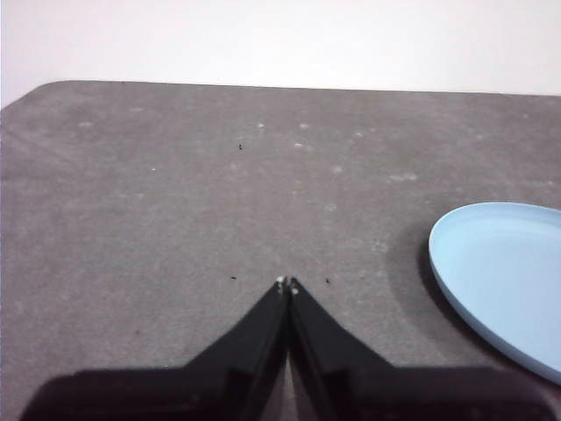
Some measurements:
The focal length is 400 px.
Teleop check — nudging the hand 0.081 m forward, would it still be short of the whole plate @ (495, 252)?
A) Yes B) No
A
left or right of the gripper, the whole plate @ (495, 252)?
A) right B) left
A
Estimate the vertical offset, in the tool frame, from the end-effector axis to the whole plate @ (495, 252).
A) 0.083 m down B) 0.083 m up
A
